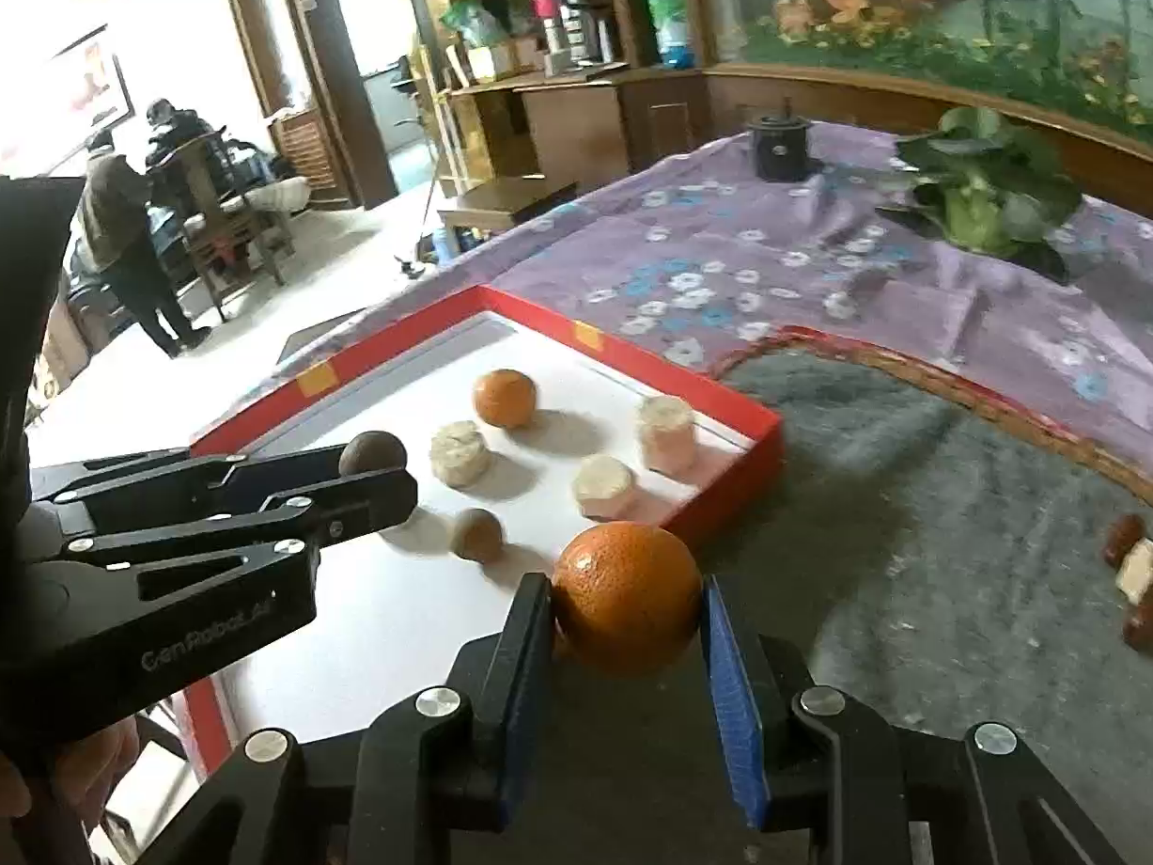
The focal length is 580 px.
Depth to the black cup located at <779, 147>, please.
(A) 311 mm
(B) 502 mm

B

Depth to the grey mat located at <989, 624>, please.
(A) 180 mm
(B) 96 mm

A

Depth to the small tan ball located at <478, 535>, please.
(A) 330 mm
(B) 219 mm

B

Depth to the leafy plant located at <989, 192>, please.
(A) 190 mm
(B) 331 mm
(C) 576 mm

B

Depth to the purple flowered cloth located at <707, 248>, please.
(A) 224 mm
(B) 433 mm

B

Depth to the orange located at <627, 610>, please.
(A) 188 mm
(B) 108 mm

B

